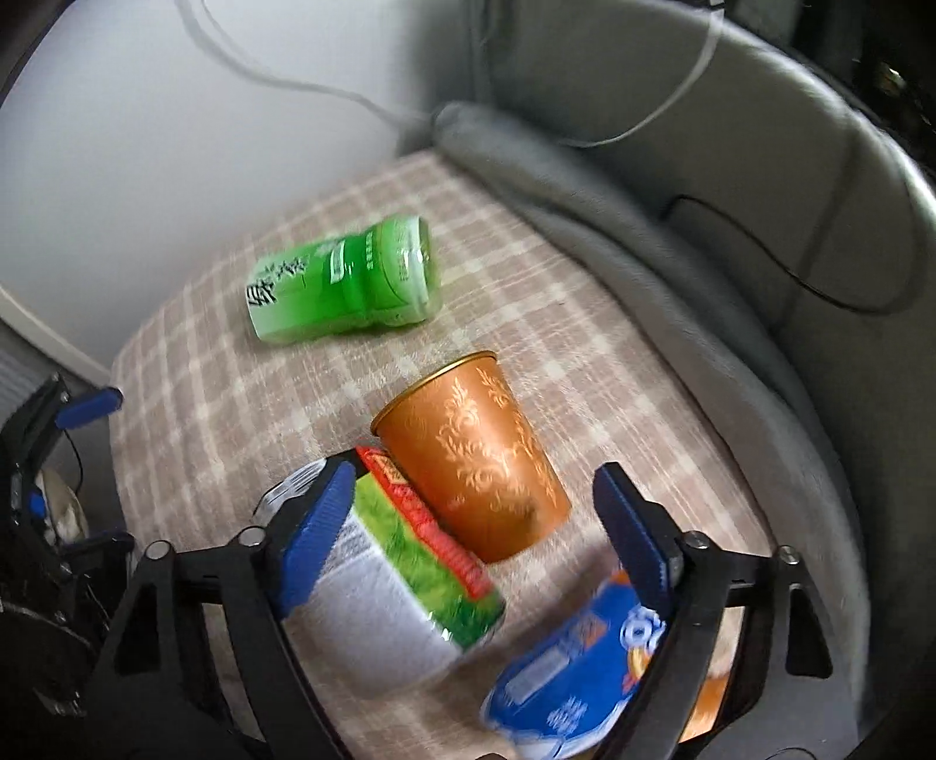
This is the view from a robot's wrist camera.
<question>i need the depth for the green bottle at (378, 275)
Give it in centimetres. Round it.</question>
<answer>About 18cm.</answer>
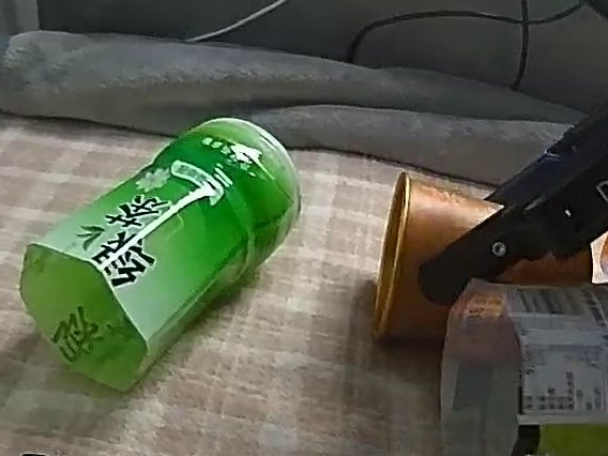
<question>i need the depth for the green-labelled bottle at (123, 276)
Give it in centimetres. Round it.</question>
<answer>About 21cm.</answer>
